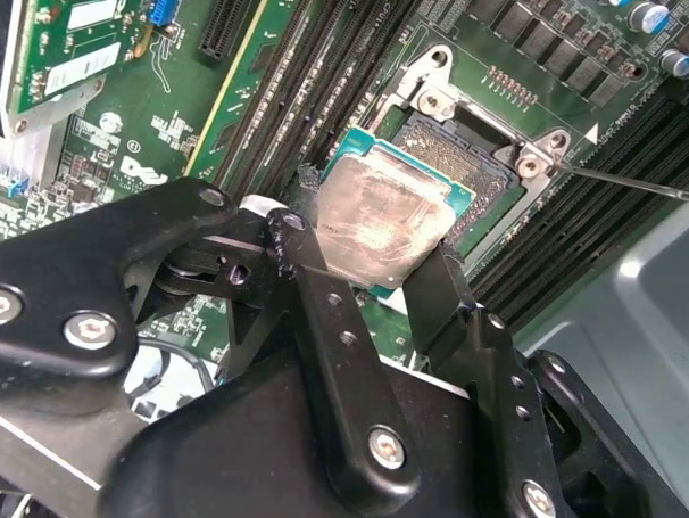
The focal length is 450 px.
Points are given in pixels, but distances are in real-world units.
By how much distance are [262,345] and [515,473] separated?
5.3 centimetres

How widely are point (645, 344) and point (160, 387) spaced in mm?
260

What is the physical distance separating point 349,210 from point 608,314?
13.0 cm

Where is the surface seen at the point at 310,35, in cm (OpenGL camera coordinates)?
(-1.1, 7.5, -15.0)

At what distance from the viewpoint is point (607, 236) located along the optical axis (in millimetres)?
191

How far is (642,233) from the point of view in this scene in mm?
192

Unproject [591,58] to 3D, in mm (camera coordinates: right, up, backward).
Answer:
(82, 67, -148)

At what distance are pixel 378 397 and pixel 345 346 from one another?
11 millimetres

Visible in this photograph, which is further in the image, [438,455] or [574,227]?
[574,227]

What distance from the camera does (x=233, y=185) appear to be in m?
0.180

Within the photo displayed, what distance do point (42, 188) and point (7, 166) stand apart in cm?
1.6

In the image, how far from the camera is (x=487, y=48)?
151mm

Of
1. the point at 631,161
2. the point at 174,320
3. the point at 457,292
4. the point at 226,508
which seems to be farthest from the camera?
the point at 174,320

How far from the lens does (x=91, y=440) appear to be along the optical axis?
0.186 ft

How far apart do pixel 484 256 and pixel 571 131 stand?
0.201ft

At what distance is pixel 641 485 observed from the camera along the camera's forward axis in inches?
3.41

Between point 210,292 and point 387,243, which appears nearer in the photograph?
point 210,292

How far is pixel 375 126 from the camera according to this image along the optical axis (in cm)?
16.7

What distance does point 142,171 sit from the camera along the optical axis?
18.2 centimetres

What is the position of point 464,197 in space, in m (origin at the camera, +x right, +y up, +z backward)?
(0.038, 0.020, -0.144)

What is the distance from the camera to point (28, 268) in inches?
2.50

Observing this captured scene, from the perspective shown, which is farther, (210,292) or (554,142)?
(554,142)

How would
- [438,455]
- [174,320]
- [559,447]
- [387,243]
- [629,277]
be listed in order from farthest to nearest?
[174,320] > [629,277] > [387,243] > [559,447] > [438,455]
